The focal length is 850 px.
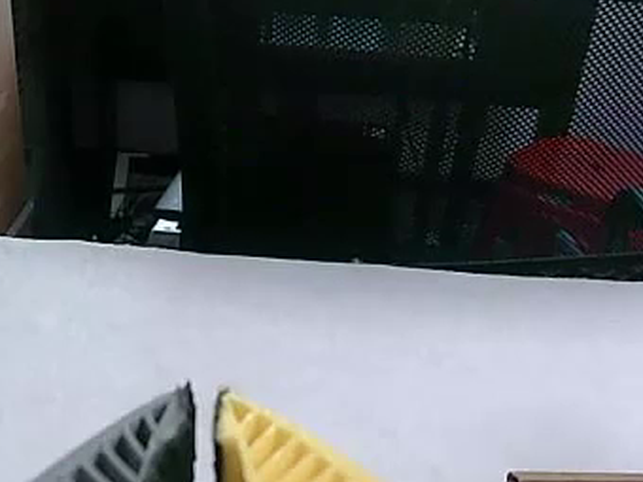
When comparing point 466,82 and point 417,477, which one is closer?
point 417,477

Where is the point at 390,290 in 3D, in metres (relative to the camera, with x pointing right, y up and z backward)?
(0.044, -0.032, -0.554)

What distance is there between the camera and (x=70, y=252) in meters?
0.562

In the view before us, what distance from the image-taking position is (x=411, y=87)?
738 mm

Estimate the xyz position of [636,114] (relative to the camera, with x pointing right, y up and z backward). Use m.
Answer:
(0.264, 0.107, -0.737)

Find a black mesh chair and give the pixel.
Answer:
(503, 76)

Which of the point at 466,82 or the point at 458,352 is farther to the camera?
the point at 466,82

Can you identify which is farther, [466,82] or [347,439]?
[466,82]

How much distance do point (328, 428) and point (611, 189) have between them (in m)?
0.451

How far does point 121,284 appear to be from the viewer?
532 millimetres

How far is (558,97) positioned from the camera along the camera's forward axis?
73.1 centimetres

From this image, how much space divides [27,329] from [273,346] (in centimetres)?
14.3

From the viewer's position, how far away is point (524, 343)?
51.4 cm

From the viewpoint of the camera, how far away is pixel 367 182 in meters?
0.790

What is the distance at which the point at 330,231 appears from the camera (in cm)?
81.7

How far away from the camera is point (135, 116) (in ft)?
6.683

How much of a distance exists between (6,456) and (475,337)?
0.892 ft

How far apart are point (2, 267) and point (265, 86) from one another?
0.298 meters
